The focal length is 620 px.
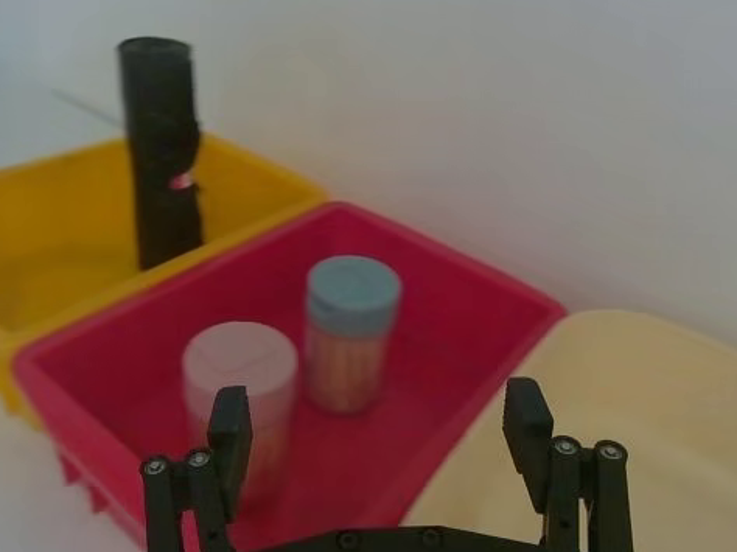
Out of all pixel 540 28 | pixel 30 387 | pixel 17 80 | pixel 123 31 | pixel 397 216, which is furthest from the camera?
pixel 17 80

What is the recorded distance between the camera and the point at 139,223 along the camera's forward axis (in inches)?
16.83

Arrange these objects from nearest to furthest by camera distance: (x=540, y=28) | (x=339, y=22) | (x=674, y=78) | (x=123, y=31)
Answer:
(x=674, y=78)
(x=540, y=28)
(x=339, y=22)
(x=123, y=31)

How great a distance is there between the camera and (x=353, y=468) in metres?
0.334

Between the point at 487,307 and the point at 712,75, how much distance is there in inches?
7.08

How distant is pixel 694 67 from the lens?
13.45 inches

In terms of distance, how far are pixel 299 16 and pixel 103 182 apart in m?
0.202

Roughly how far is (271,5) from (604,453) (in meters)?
0.452

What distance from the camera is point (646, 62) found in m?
0.355

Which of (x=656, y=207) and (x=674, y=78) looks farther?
(x=656, y=207)

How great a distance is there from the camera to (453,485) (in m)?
0.270

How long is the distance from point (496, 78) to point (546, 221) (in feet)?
0.338

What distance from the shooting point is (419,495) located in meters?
0.240

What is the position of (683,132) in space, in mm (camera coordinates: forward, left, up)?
(358, -183, 83)

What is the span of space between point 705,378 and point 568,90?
188mm

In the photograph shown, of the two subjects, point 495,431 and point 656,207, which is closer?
point 495,431

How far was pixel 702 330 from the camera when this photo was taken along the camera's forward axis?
1.290 ft

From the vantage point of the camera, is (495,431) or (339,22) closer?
(495,431)

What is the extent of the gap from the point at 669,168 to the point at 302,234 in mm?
229

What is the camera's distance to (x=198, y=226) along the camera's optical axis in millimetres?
441

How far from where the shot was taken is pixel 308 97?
0.504 meters

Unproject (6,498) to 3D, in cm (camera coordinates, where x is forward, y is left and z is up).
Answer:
(29.3, 17.6, -10.8)

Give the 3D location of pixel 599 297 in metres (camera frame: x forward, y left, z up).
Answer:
(0.427, -0.158, -0.015)
